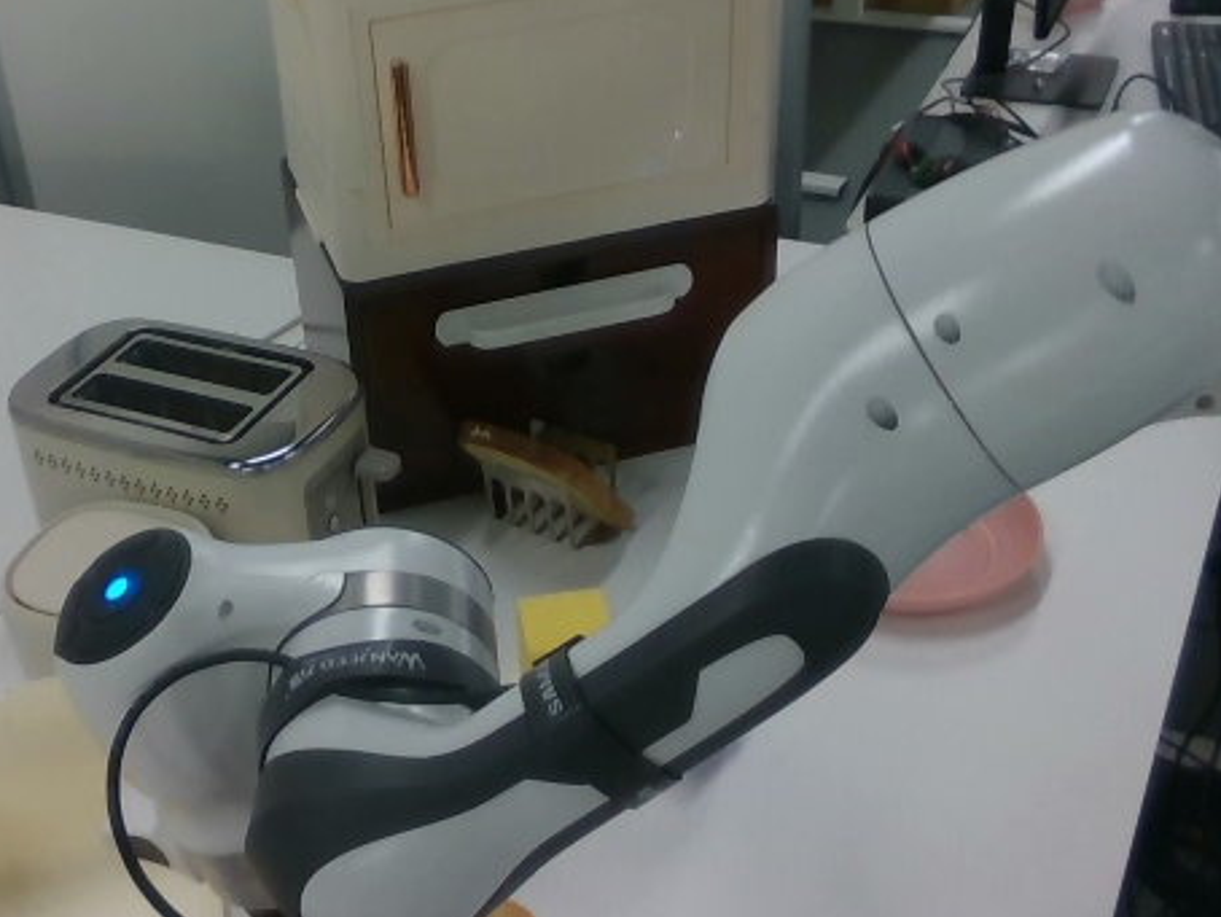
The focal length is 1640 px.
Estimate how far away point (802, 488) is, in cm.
54.4
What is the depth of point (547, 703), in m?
0.565
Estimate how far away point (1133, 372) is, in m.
0.524
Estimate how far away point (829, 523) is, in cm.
54.2
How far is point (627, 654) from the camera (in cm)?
55.6
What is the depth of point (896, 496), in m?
0.546
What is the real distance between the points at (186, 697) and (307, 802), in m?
0.087
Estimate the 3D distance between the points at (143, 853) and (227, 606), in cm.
19.0
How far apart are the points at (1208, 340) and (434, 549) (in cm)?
30.1
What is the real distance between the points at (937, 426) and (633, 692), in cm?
13.4
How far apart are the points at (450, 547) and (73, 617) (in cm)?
15.7
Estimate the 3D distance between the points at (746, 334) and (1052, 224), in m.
0.109
